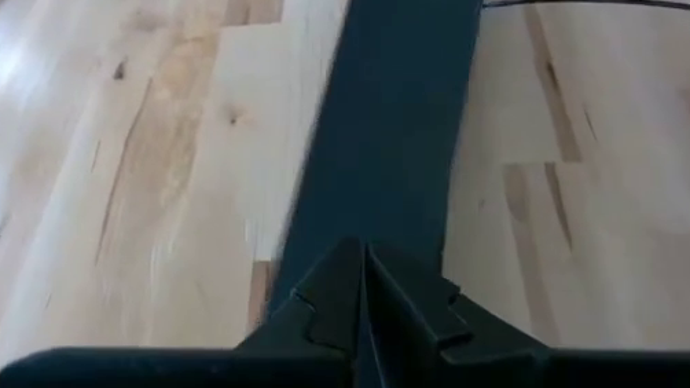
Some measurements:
In this image, the depth of point (226,119) is roughly 28.1 centimetres.
The distance separating point (429,325) and point (226,119) is roughly 24.3 centimetres.
The real-world distance between point (87,266) and point (483,333) is approximately 24.0 centimetres.
The distance from the camera to point (683,268) is 21.6 centimetres.
From the viewpoint, point (87,266) is farther than point (429,325) by approximately 17.4 centimetres.
Between point (483,333) and point (681,256), the one that lies farther from the camera is point (681,256).
